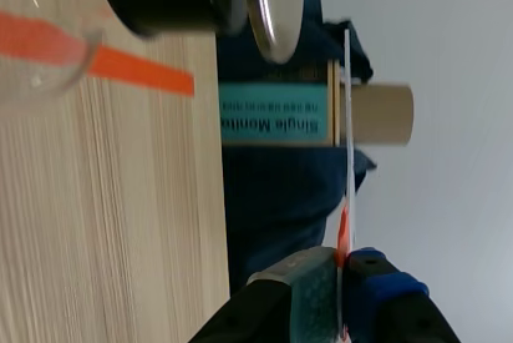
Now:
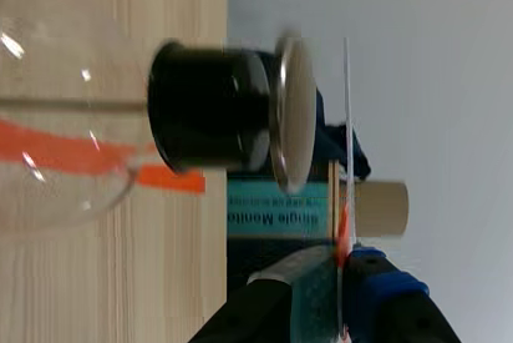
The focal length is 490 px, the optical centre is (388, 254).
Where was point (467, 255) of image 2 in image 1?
[473, 167]
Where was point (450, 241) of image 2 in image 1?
[456, 152]
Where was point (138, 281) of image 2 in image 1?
[127, 187]
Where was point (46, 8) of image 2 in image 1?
out of view
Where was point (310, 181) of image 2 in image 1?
[308, 83]
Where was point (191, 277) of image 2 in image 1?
[185, 185]
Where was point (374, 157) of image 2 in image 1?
[376, 61]
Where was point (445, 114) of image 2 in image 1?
[453, 11]
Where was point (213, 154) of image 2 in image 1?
[178, 10]
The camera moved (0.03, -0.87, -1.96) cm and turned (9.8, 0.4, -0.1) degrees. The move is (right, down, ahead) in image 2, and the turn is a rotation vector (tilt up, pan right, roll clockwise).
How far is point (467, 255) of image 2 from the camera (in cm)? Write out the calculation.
Match in image 1: (473, 167)
Lens distortion: small
Without the rotation = (473, 167) rotated by (-9.8, -0.4, 0.1) degrees = (468, 252)
Disparity in y = 252 - 255 = -3 px, too small to triangulate
Depth by eye ~ 135.5 cm
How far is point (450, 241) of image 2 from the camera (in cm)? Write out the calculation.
Match in image 1: (456, 152)
Lens distortion: small
Without the rotation = (456, 152) rotated by (-9.8, -0.4, 0.1) degrees = (451, 237)
Disparity in y = 237 - 241 = -4 px, too small to triangulate
Depth by eye ~ 131.7 cm
